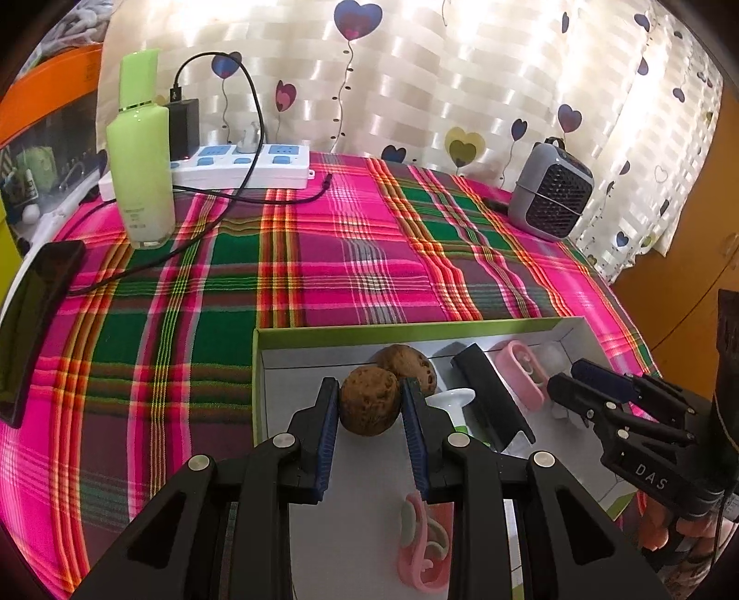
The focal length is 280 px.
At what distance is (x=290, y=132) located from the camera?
339mm

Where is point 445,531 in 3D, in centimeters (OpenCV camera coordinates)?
(3.3, 9.5, 9.4)

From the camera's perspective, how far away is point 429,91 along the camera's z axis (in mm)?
327

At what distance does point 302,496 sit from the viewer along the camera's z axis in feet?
0.20

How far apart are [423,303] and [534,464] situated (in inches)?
5.82

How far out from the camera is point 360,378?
116 mm

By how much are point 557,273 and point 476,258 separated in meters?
0.14

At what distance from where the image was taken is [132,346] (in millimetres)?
123

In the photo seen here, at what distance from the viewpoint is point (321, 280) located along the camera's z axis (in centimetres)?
19.0

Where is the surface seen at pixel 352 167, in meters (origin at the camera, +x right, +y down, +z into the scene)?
(-0.021, -0.188, 0.332)

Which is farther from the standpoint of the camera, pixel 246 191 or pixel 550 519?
pixel 246 191

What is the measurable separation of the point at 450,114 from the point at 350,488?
19.83 inches

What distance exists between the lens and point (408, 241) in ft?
0.81

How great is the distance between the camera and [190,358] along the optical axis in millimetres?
131

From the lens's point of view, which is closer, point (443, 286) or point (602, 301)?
point (443, 286)

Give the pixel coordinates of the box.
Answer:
(324,327)

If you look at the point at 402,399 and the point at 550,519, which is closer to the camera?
the point at 550,519

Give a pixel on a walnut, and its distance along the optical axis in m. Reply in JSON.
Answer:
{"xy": [368, 405], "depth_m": 0.109}

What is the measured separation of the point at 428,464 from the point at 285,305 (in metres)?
0.13
